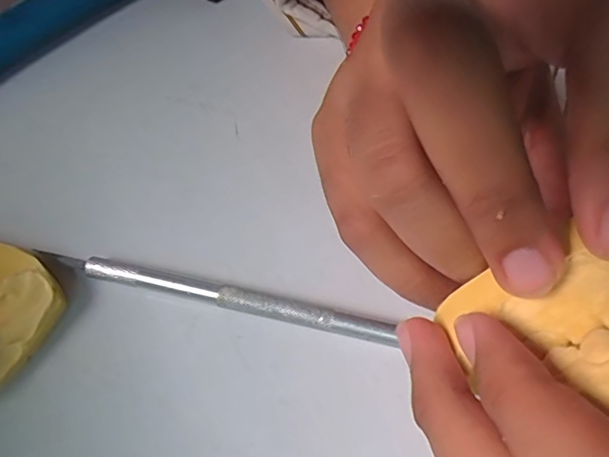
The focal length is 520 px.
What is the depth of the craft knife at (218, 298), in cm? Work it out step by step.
Edges: (36, 252), (395, 335)
Actual span across the line of sight ≈ 12.7 cm
Apparent span = √((395 - 36)² + (335 - 252)²) = 368 px
Depth = focal length × actual span / apparent span = 520 × 12.7 / 368 = 17.9 cm
